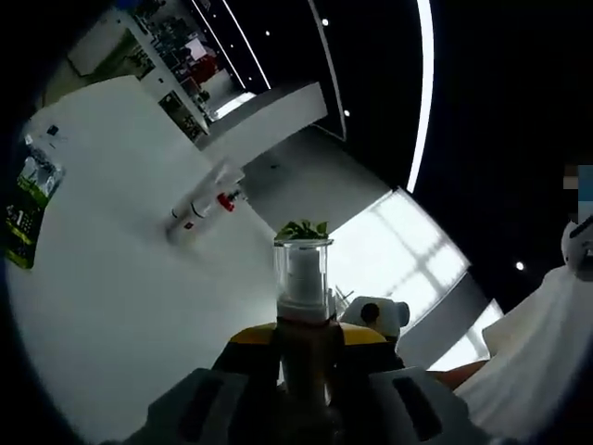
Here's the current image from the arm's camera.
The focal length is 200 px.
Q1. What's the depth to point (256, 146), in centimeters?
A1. 269.2 centimeters.

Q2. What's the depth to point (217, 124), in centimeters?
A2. 246.4 centimeters.

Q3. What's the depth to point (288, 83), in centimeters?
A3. 242.6 centimeters.

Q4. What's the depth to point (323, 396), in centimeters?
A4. 8.7 centimeters.

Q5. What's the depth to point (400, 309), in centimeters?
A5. 21.3 centimeters.

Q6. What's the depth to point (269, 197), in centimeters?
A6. 318.9 centimeters.

